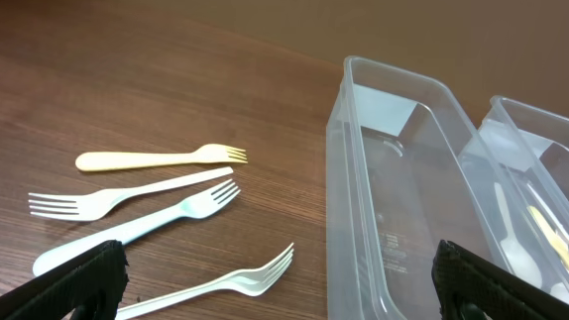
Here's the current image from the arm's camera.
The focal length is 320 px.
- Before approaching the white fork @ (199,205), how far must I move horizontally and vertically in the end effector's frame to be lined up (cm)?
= 7.2 to the left, then 10.4 down
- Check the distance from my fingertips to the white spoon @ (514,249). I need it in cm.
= 25.9
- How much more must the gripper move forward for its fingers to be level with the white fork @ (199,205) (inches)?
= 6.4
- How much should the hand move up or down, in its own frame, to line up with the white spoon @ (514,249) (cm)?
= 12.0 down
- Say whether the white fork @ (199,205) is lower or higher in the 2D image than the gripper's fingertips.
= higher
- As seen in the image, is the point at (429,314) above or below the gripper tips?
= below
